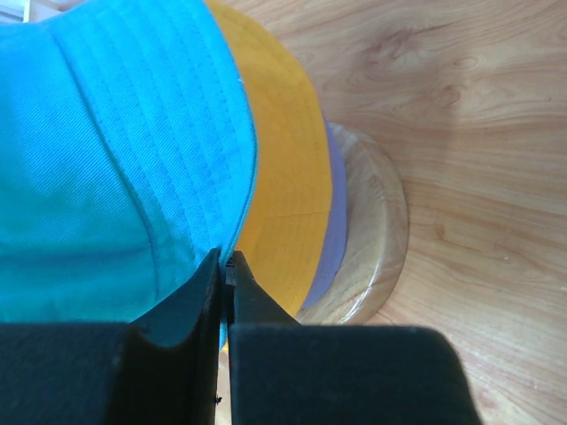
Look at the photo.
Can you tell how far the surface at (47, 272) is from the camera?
The camera's distance to the surface at (47, 272) comes out to 5.7 inches.
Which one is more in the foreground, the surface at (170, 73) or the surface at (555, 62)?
Between the surface at (170, 73) and the surface at (555, 62), the one more in the foreground is the surface at (170, 73).
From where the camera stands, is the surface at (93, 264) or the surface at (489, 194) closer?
Of the surface at (489, 194) and the surface at (93, 264), the one nearer the lens is the surface at (93, 264).
